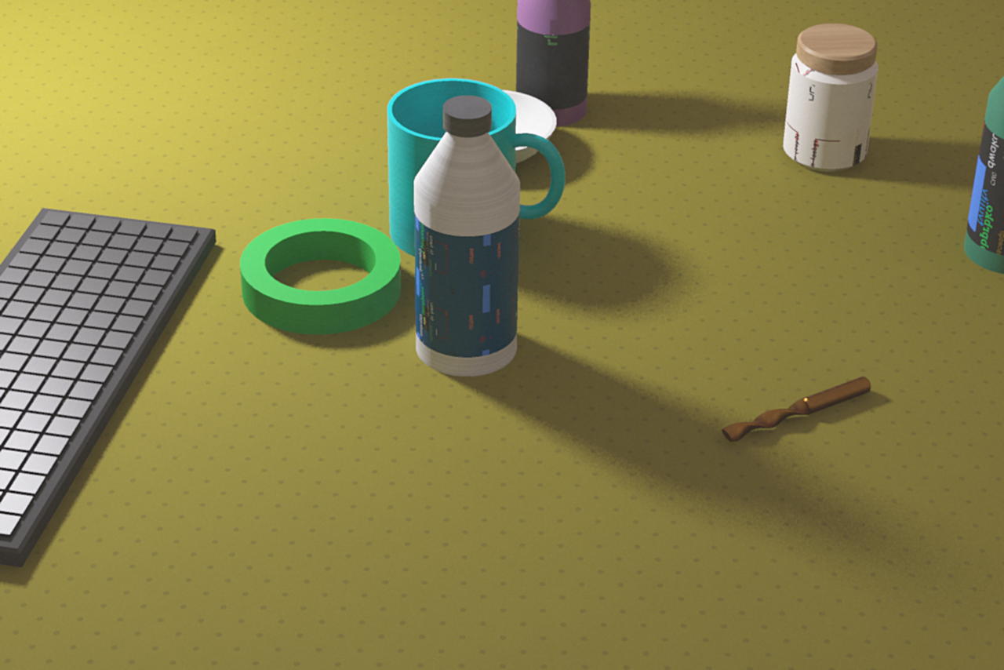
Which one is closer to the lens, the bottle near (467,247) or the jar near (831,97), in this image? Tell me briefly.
The bottle.

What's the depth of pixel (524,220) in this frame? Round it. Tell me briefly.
152 centimetres or so.

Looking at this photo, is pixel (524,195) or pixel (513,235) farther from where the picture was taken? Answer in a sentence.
The more distant is pixel (524,195).

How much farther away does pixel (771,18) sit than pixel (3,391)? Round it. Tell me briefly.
Around 48 centimetres deeper.

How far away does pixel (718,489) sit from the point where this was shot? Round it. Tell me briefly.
Estimated at 127 centimetres.

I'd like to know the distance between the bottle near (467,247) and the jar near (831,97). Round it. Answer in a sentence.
My estimate is 37 centimetres.

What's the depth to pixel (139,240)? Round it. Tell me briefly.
About 146 centimetres.

